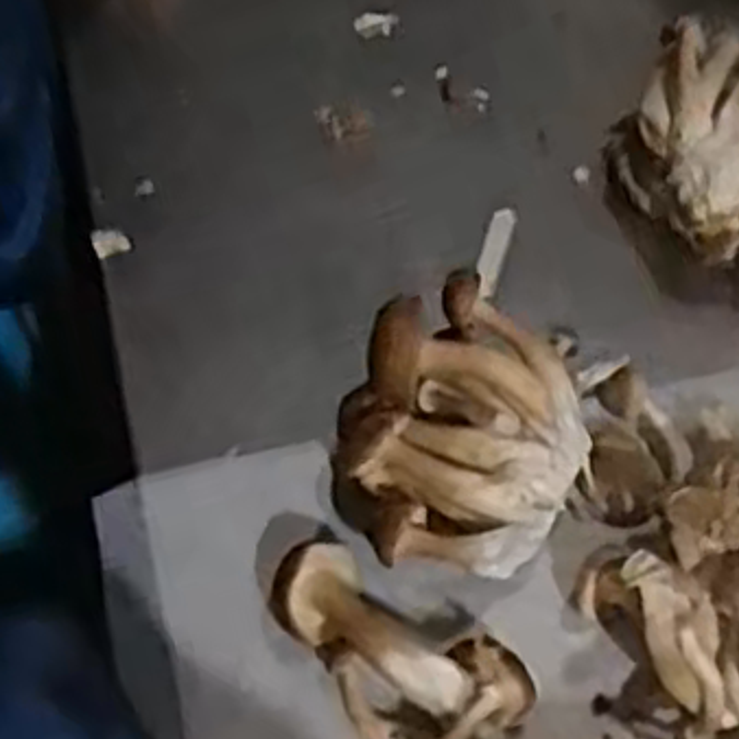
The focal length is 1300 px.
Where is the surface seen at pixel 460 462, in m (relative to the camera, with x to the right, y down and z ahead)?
(0.033, 0.034, 0.477)

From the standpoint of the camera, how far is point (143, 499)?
525 millimetres

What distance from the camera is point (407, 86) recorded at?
2.116ft

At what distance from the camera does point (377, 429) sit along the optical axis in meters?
0.47

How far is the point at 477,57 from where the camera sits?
2.108ft

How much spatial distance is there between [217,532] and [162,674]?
57 millimetres

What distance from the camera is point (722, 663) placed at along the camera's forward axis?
1.500 ft

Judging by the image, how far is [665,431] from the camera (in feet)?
1.72

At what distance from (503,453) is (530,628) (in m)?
0.07

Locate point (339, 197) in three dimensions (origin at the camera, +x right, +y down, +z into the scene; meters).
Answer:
(-0.014, -0.084, 0.633)

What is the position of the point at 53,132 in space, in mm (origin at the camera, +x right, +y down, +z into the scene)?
(-174, -132, 726)

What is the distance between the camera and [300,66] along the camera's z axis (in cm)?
67.7

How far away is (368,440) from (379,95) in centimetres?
24.0

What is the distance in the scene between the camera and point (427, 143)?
0.64 m

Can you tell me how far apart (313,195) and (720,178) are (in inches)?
7.77

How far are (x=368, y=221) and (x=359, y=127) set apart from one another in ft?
0.16

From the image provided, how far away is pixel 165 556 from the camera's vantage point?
0.52 meters
